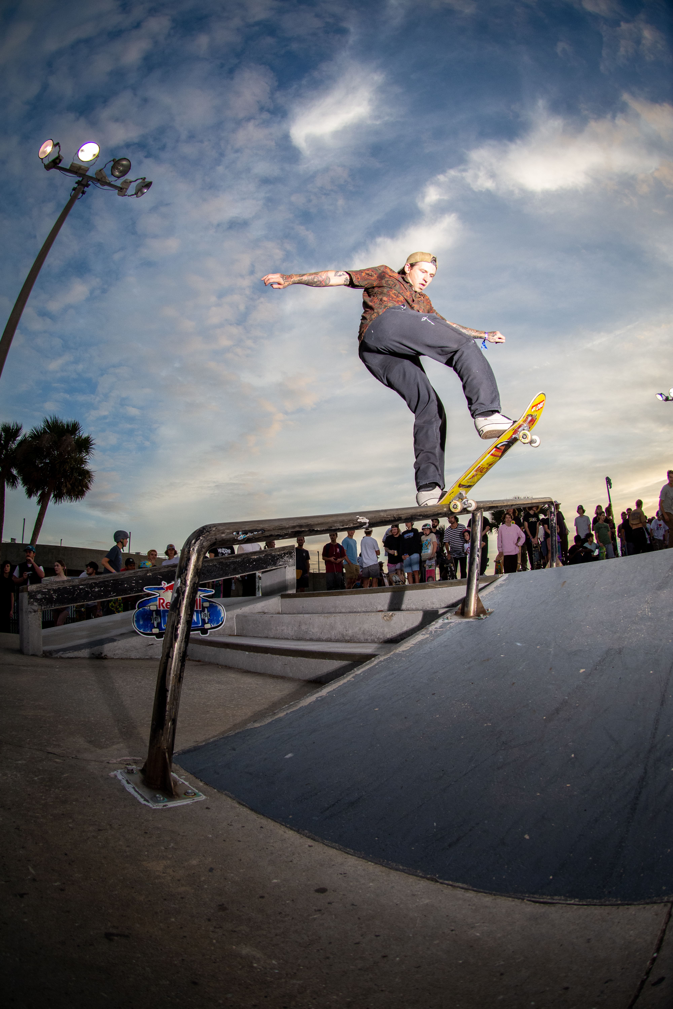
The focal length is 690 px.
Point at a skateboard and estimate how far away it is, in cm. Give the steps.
Pixel: (493, 455)
Opposite edges: (449, 508), (544, 393)
Apparent size = sqrt((544 - 449)^2 + (508 - 393)^2) = 149 px
Physical size: about 76.0 cm
Distance from the camera = focal length * physical size / apparent size = 690 * 76.0 / 149 = 351.9 cm
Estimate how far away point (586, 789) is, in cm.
177.0
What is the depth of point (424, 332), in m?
3.490
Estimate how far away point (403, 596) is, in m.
3.924
